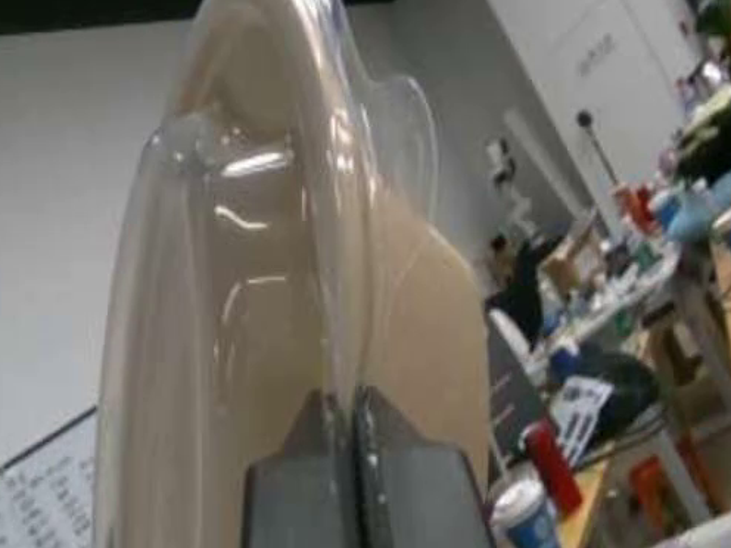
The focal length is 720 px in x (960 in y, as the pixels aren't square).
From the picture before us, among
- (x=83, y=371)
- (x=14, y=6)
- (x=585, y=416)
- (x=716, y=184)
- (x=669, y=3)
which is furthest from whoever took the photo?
(x=669, y=3)

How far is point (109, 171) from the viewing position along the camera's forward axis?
3.696 m

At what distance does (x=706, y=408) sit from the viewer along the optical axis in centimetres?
352.7

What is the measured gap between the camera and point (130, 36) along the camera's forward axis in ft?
14.219

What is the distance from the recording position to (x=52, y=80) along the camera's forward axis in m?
3.705

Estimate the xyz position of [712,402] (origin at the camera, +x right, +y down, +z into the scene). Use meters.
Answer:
(1.611, 0.464, 3.521)

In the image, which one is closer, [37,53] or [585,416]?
[585,416]

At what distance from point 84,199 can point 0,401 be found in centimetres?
104.9

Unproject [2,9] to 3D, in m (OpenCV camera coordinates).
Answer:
(-1.858, -1.017, 3.588)

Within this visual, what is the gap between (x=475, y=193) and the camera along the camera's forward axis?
21.685ft

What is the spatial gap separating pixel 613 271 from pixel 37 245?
2416mm

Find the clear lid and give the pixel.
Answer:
[239, 287]

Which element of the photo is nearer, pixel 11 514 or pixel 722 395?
pixel 11 514

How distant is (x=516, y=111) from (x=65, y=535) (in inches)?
190.12

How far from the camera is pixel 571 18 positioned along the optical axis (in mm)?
5774

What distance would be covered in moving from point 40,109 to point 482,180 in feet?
13.125

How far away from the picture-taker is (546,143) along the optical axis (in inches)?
243.40

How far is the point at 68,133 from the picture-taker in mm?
3605
